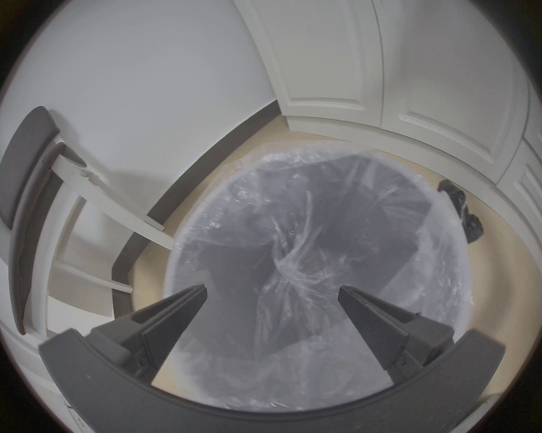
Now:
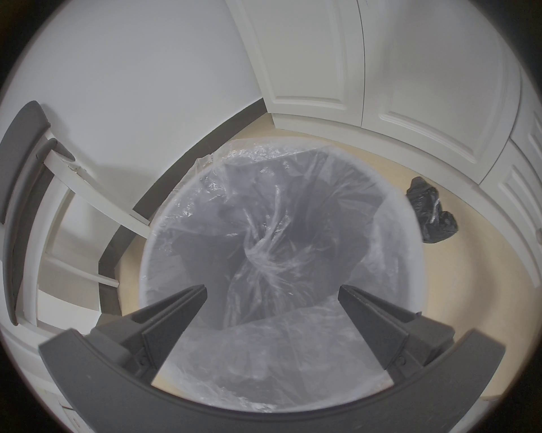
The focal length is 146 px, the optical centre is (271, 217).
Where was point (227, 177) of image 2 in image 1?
[259, 183]
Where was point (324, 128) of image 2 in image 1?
[341, 129]
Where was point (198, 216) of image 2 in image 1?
[227, 226]
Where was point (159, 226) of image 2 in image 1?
[183, 238]
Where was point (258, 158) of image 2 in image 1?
[296, 162]
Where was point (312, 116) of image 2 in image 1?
[328, 117]
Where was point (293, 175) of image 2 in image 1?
[331, 181]
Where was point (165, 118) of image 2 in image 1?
[178, 124]
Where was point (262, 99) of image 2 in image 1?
[276, 101]
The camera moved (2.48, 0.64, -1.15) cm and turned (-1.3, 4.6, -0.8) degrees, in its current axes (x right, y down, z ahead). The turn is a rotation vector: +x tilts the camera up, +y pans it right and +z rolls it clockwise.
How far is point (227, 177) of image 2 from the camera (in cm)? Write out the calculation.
In image 1: (259, 183)
Lens distortion: small
With the camera's turn undone = (259, 183) rotated by (1.3, -4.6, 0.8) degrees = (248, 179)
Disparity in x = 248 - 227 = 21 px
Pixels from centre = 248 - 271 = -23 px
Depth = (focal length × move right - pixels from centre × move ahead) / disparity = (146 × 2.48 - (-23) × (-1.15)) / 21 = (362.08 - 26.45) / 21 = 335.63 / 21 = 16.0 cm
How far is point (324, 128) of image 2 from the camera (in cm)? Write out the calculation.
In image 1: (341, 129)
Lens distortion: too large to triangulate
Depth by eye ≈ 46.9 cm
